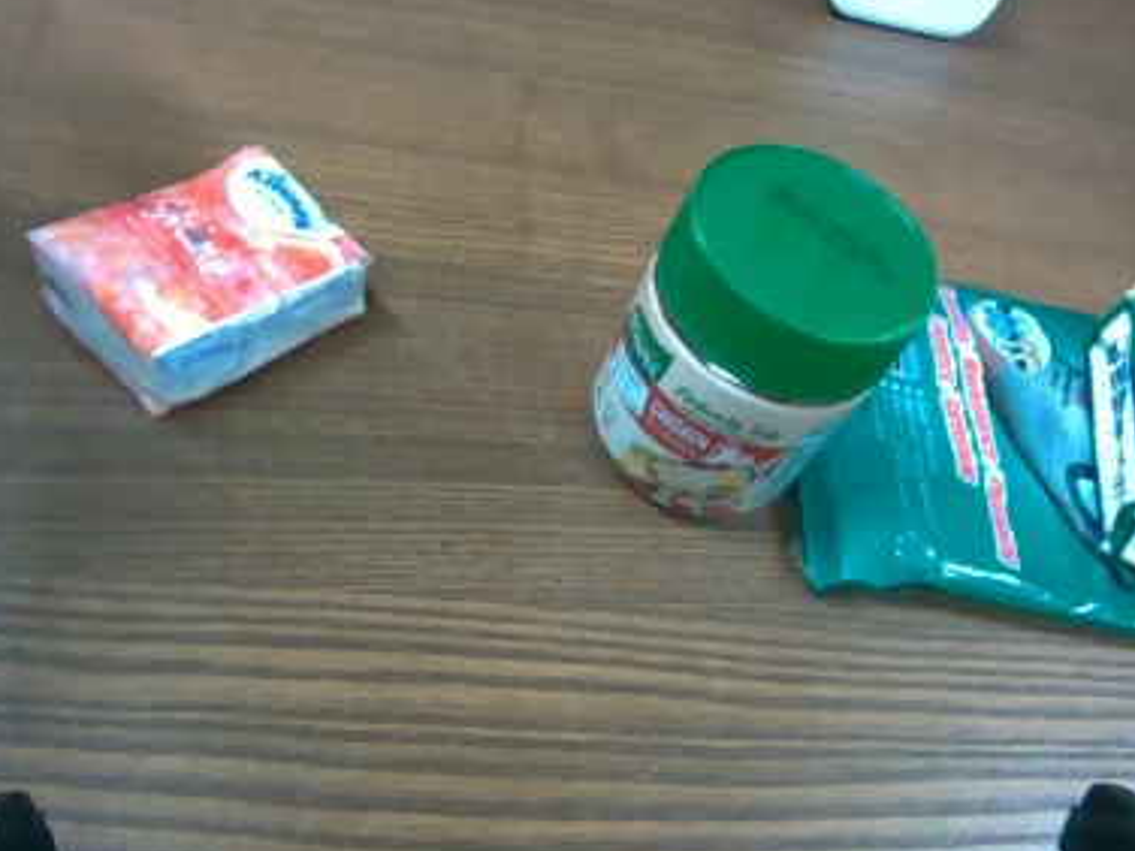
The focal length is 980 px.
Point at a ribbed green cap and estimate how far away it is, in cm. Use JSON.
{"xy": [798, 264], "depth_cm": 23.0}
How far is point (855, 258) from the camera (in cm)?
23.6
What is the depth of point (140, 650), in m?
0.230
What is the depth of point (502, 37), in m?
0.383
